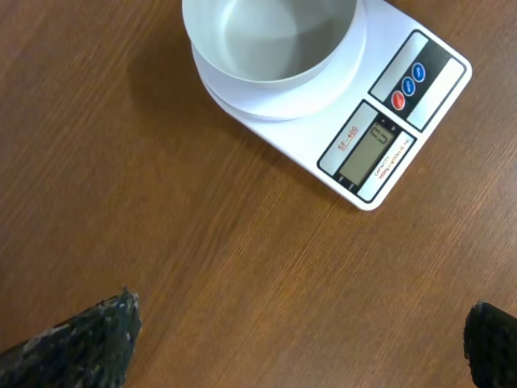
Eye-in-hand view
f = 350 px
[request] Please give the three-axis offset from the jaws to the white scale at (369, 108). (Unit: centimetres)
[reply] right 5.1, up 1.0, forward 21.8
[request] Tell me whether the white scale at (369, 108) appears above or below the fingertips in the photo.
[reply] above
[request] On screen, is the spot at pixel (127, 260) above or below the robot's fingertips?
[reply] above
